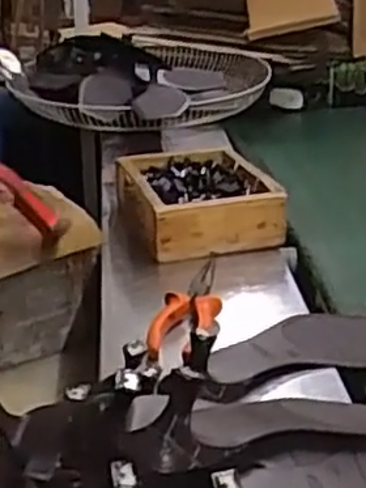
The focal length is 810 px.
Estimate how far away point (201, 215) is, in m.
0.903
